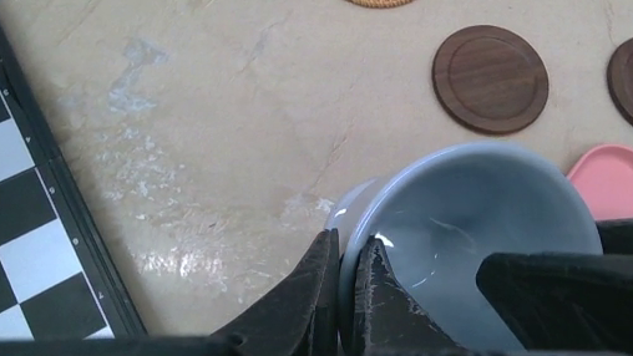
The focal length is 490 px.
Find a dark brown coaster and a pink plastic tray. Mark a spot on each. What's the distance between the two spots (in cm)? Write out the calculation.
Dark brown coaster: pixel (490, 76), depth ≈ 36.3 cm
Pink plastic tray: pixel (621, 186), depth ≈ 35.4 cm
Offset across the image ≈ 12.5 cm
Depth offset = 36.3 − 35.4 = 0.9 cm
Total distance = √(offset across the image² + depth offset²) = √(12.5² + 0.9²) = 12.5 cm
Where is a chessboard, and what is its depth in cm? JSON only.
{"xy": [44, 275], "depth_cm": 27.2}
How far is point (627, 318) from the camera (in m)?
0.116
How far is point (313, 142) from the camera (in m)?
0.337
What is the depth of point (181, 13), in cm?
35.5
